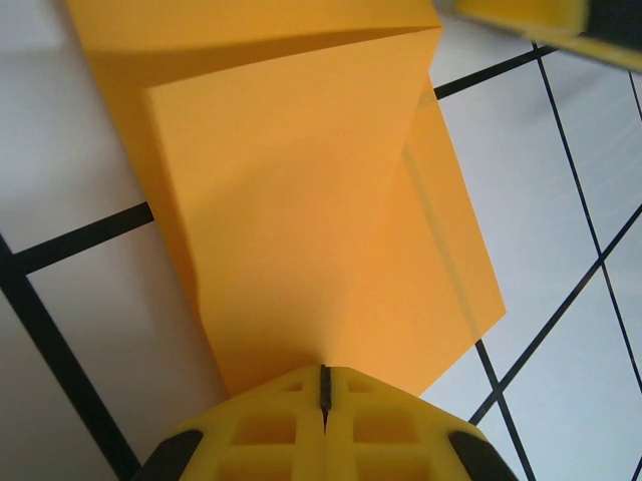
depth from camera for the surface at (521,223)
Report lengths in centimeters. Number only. 15
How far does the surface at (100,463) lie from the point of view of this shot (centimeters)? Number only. 7
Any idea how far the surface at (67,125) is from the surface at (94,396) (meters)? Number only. 0.05
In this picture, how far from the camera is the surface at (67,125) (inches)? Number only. 3
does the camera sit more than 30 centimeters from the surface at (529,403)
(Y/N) N.
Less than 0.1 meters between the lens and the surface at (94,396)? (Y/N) Y.
